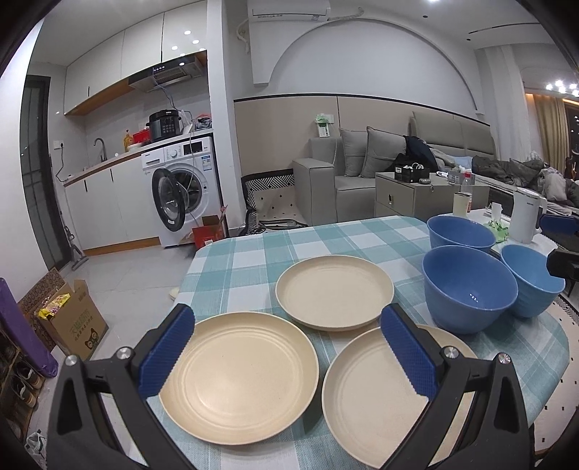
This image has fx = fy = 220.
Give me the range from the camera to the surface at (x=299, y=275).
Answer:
42.2 centimeters.
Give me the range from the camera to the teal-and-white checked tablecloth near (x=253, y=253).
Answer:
54.2 centimeters.
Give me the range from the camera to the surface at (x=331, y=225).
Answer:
66.0 centimeters.
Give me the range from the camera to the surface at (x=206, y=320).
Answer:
29.6 centimeters.
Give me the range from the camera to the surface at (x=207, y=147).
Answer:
147.6 centimeters.
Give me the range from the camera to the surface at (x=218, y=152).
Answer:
153.4 centimeters.
